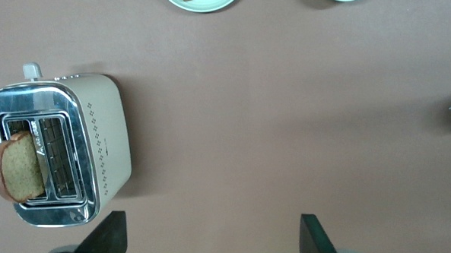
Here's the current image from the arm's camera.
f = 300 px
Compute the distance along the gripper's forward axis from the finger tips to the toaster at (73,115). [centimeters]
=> 29.8 cm
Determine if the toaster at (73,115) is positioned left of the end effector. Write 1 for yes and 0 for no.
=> 1
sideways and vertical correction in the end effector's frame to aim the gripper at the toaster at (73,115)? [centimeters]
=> left by 23.8 cm, then up by 4.1 cm
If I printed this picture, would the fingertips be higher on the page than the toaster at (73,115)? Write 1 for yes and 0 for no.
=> 0
